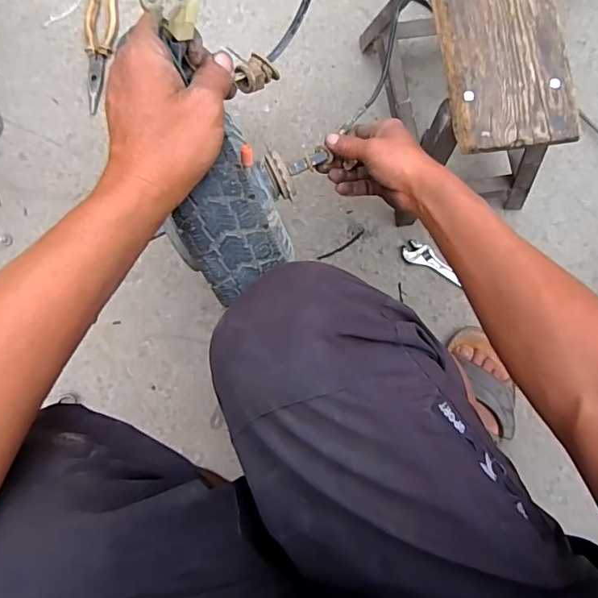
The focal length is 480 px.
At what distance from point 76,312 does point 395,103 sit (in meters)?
0.50

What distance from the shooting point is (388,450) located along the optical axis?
0.28 m

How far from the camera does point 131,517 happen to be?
253 millimetres

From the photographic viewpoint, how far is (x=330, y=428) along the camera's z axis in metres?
0.28

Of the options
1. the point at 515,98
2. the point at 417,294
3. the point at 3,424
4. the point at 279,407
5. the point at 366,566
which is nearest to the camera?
the point at 3,424

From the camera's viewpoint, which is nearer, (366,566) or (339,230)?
(366,566)

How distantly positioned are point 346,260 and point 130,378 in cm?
33.9

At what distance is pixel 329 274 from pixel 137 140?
14.0 centimetres

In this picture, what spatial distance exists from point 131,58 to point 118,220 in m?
0.10

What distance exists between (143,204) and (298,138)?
1.511ft

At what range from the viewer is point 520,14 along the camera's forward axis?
0.42 meters

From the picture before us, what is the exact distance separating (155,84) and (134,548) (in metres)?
0.25

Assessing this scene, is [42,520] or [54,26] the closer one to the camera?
[42,520]

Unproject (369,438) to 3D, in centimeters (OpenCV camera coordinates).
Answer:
(4.1, 7.6, 28.1)

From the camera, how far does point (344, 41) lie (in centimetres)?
67.6

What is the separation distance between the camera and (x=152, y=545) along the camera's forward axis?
0.854ft

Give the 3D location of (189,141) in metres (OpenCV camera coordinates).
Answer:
(-0.065, -0.096, 0.278)

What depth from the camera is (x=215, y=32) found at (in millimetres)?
683

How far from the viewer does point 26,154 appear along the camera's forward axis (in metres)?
0.70

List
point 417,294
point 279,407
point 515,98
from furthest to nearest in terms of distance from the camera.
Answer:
point 417,294 → point 515,98 → point 279,407

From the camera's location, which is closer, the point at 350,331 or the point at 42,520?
the point at 42,520

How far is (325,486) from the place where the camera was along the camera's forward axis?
28.6 centimetres

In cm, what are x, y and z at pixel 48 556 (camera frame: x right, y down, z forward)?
(-10.7, 10.8, 22.7)
